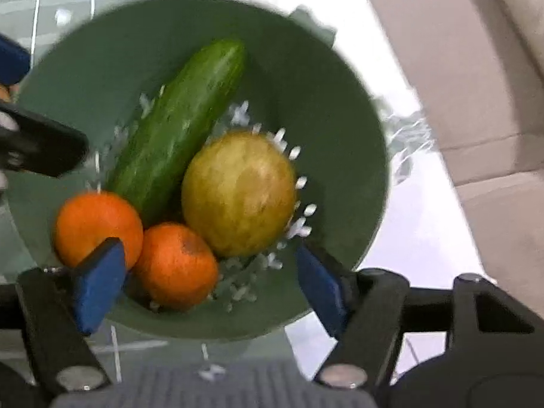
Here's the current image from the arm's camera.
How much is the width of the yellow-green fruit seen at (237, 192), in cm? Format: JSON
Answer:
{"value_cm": 5.9}
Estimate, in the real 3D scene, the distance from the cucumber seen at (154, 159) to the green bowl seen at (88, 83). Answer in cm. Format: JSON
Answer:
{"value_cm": 6.4}
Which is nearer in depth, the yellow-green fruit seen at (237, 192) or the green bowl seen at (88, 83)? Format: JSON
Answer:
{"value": "yellow-green fruit"}
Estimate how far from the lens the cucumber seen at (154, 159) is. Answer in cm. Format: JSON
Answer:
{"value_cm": 23.9}
